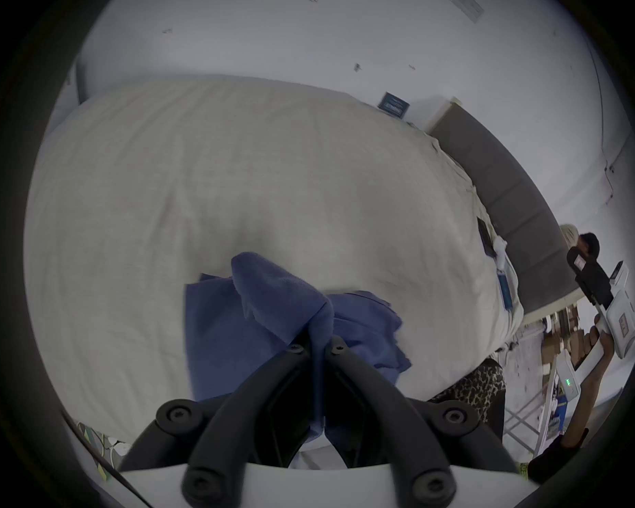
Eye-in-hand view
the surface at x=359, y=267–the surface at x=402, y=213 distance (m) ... 0.199
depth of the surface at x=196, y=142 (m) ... 0.298
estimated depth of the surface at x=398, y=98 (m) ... 0.816
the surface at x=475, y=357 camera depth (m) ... 0.319
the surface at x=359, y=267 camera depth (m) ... 0.303
